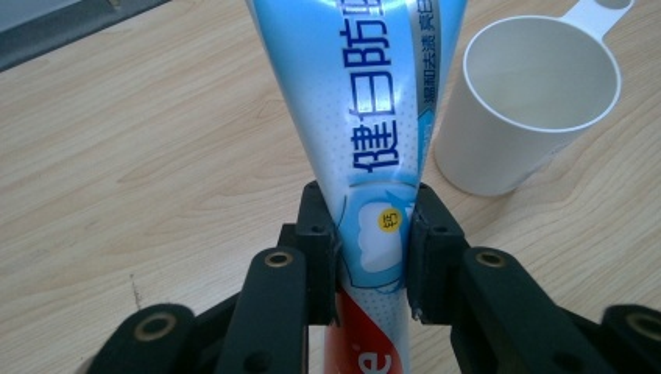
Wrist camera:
Could you estimate how far the surface at column 449, row 123 is from the camera (cm)? Leave out the unit. 21.0
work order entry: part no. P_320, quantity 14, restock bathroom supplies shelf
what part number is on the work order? P_320
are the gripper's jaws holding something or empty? holding something
Is the surface at column 293, row 145 nearer to the camera than the toothpaste tube near column 367, row 117, or the other way round? toothpaste tube near column 367, row 117
the depth at the wooden desk near column 156, row 156 (cm)? Leave out the unit. 28.3
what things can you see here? a toothpaste tube held in a black gripper, a white cup with a handle, and a light wood tabletop.
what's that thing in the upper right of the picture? a white cup
At what distance from the camera does the white cup near column 529, row 100 appear (cm)? Leave out the unit. 22.8
